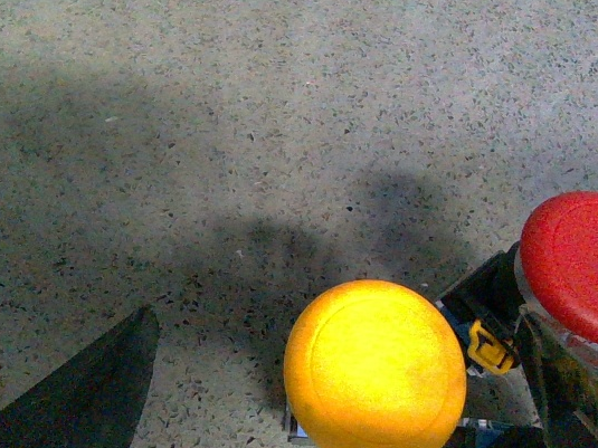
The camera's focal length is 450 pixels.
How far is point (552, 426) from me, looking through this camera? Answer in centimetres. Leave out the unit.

8.9

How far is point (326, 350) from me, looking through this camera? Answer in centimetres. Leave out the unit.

8.7

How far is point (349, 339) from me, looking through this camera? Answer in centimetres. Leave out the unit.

8.8

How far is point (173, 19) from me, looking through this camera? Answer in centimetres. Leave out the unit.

22.6

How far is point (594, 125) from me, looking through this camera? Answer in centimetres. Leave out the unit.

21.4

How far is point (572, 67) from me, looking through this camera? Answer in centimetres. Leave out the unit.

23.1

